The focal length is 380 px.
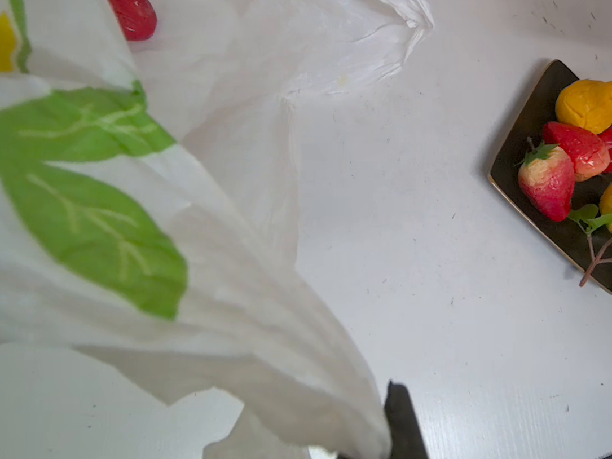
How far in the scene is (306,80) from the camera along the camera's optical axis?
0.365 meters

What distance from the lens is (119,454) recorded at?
0.300 meters

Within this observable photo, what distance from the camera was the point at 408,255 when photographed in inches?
13.81

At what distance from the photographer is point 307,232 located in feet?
1.123

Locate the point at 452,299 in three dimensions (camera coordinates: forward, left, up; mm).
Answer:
(348, -142, -64)

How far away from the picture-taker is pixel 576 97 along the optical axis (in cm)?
36.0

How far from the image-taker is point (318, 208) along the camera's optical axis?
347mm

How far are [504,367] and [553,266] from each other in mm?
118

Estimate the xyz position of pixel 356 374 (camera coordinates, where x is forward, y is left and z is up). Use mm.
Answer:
(85, -12, -29)

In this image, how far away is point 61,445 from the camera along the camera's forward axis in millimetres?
297

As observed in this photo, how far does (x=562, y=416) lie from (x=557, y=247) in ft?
0.509

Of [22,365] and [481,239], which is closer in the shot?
[22,365]

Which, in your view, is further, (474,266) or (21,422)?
(474,266)

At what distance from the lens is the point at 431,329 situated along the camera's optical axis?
0.341 metres

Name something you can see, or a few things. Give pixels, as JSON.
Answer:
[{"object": "bag", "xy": [80, 148]}]

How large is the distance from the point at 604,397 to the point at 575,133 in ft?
0.860

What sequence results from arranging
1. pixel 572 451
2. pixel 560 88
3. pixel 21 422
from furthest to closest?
pixel 560 88
pixel 572 451
pixel 21 422

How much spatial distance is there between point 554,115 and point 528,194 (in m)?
0.114
